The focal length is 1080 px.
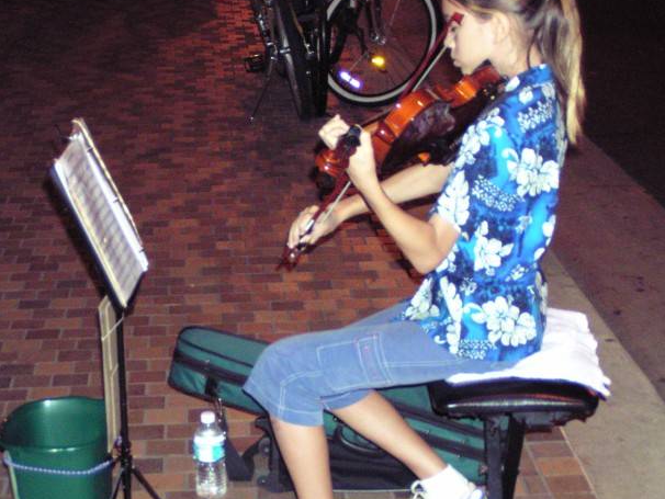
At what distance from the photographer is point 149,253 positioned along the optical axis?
5.33 m

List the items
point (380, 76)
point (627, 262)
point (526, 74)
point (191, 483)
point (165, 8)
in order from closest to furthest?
point (526, 74) → point (191, 483) → point (627, 262) → point (380, 76) → point (165, 8)

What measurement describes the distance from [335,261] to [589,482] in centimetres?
188

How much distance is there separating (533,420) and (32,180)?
393 cm

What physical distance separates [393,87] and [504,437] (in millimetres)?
4380

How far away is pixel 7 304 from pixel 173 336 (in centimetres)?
82

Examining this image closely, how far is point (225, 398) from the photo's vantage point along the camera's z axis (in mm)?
3707

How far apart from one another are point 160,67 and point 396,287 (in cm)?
372

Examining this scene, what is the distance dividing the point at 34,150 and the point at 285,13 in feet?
5.75

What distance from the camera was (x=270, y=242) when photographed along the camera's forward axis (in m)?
5.49

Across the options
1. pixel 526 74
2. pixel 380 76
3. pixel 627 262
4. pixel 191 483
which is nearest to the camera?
pixel 526 74

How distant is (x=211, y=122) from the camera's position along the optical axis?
7.05 metres

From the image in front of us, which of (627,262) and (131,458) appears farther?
(627,262)

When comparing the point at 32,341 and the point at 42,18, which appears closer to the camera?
the point at 32,341

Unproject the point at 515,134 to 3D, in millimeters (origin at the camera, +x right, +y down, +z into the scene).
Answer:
(466, -294, 2771)

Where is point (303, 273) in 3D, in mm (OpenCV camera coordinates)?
(-139, 115, 5169)

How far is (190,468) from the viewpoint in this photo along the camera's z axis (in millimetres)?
3833

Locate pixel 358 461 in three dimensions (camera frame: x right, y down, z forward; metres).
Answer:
(0.09, 0.72, 3.66)

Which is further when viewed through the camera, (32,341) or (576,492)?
(32,341)

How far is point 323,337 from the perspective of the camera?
3154mm

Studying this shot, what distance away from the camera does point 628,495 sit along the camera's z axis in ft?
12.4

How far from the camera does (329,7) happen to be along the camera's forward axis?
7016 millimetres

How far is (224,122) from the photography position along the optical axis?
23.2 feet
